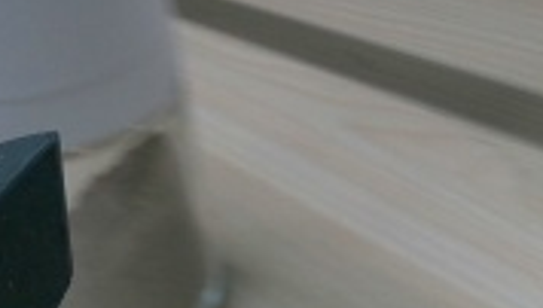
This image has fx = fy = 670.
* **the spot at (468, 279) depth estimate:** 0.158 metres
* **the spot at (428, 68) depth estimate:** 0.252 metres
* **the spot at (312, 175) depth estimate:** 0.201 metres
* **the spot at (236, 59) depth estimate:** 0.280 metres
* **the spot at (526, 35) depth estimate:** 0.267 metres
